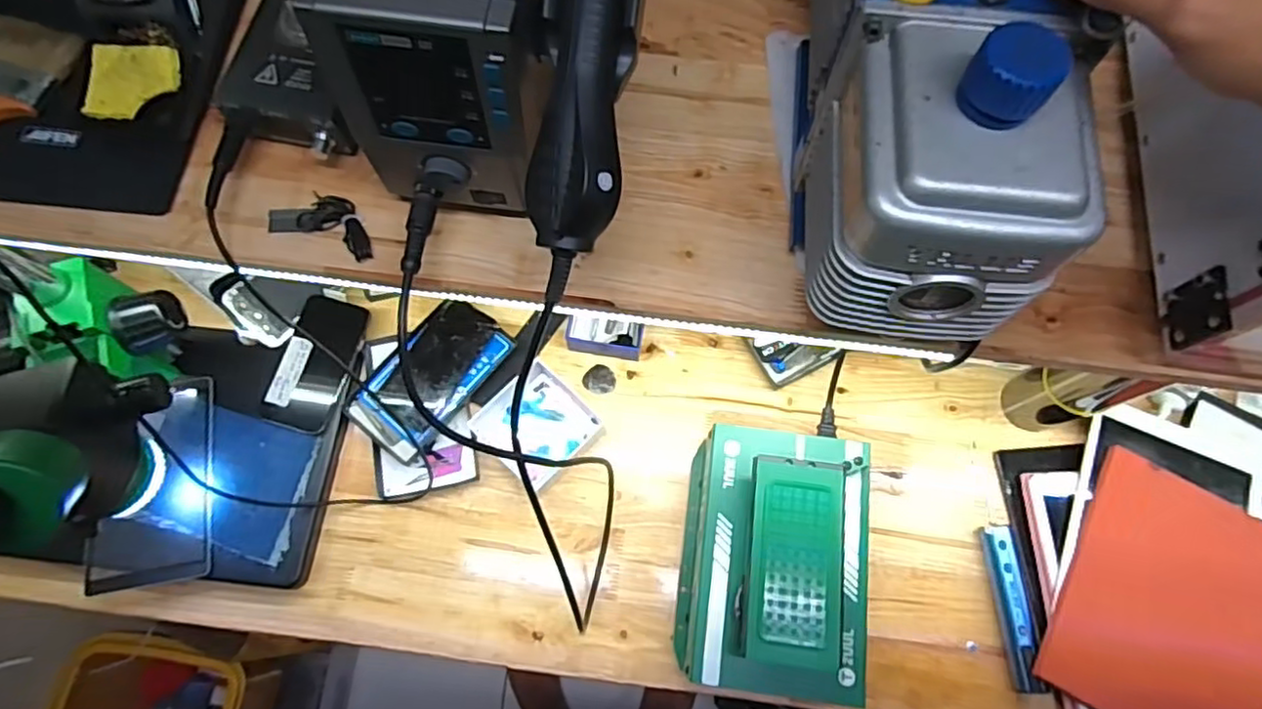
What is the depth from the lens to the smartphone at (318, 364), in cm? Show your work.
Edge pixels: (350, 303), (293, 428)
Real size across the view ≈ 14.9 cm
Size in pixels = √((350 - 293)² + (428 - 303)²) = 137 px
Focal length ≈ 660 px
Depth = focal length × real size / size in pixels = 660 × 14.9 / 137 = 71.8 cm
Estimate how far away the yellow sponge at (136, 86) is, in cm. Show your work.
Edge pixels: (87, 81), (181, 81)
Real size across the view ≈ 6.6 cm
Size in pixels = 181 - 87 = 94 px
Depth = focal length × real size / size in pixels = 660 × 6.6 / 94 = 46.3 cm
